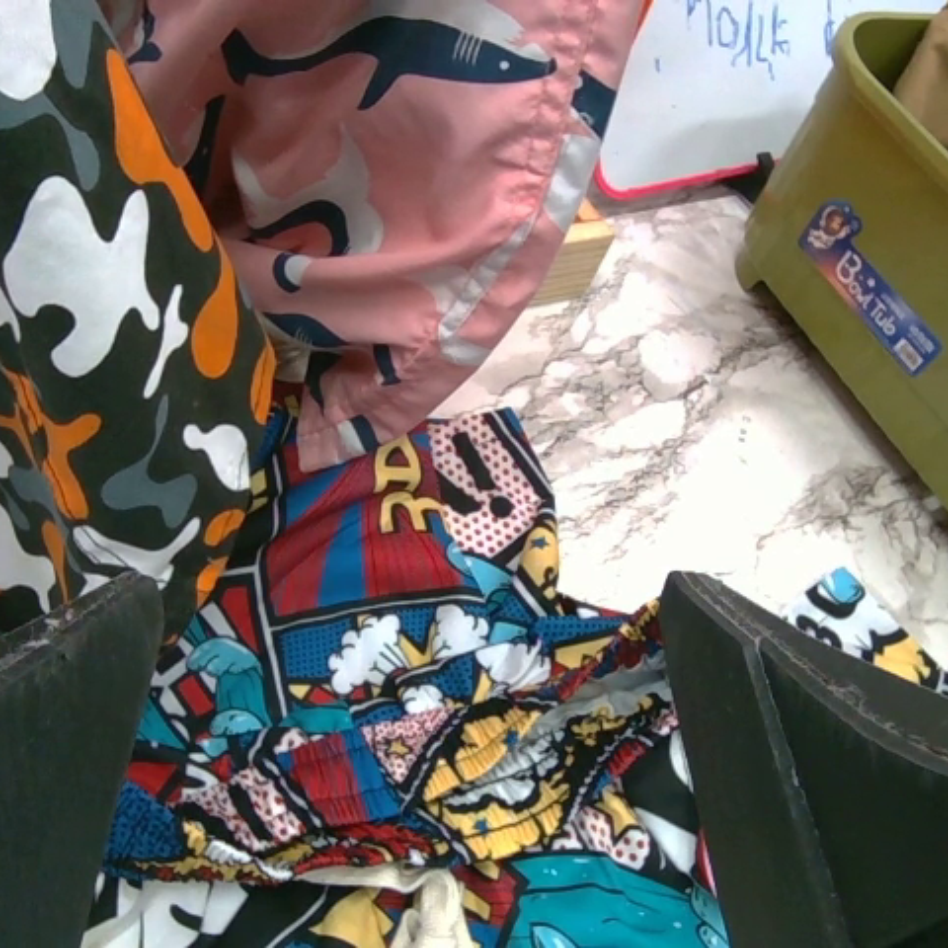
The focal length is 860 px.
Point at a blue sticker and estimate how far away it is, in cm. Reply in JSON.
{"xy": [893, 320], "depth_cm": 51.3}
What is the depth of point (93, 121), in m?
0.176
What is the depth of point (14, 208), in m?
0.167
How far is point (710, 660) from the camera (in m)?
0.122
